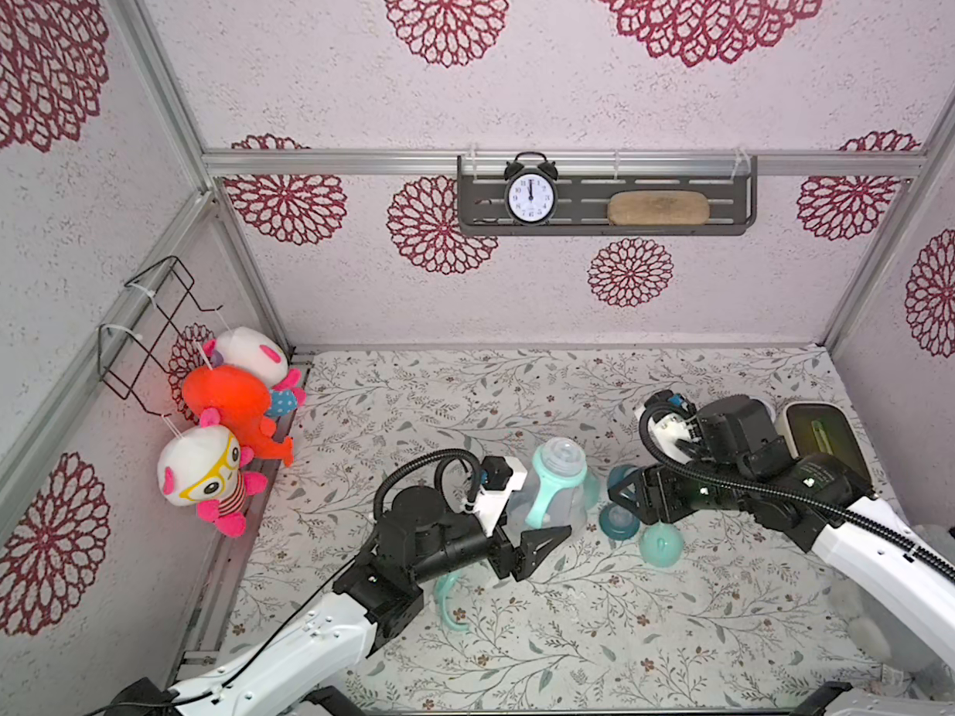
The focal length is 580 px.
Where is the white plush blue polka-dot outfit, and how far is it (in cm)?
(250, 351), 95.5 cm
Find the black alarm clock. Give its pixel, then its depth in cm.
(531, 190), 91.2 cm
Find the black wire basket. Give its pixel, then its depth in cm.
(137, 352), 77.1 cm
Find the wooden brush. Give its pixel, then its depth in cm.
(624, 208), 92.2 cm
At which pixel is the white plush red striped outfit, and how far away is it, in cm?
(204, 464), 82.3 cm
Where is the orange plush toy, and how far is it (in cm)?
(237, 393), 90.8 cm
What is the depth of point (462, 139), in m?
0.931
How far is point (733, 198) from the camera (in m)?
0.951
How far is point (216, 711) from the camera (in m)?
0.443
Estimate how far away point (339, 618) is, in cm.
56.0
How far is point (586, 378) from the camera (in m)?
1.190
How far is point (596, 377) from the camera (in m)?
1.191
